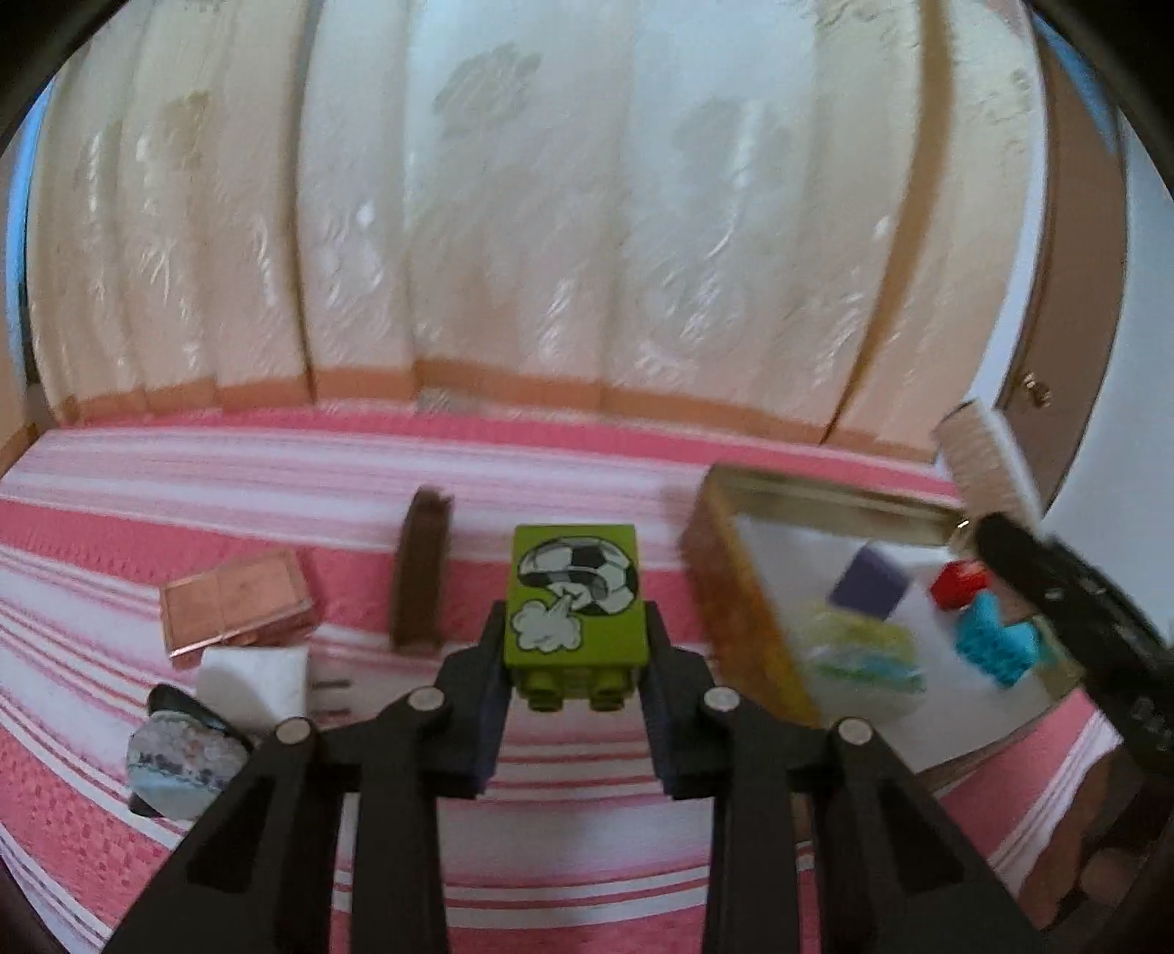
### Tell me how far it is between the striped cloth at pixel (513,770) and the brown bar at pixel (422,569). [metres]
About 0.099 m.

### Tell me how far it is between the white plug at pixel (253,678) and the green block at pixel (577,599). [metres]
About 0.127 m.

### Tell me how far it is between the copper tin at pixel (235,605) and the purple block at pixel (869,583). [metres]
About 0.320 m.

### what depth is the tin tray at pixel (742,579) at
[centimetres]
The depth is 18.3 cm.

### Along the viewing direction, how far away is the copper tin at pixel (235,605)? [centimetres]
The copper tin at pixel (235,605) sits about 14.9 cm away.

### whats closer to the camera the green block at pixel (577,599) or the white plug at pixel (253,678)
The green block is nearer the lens.

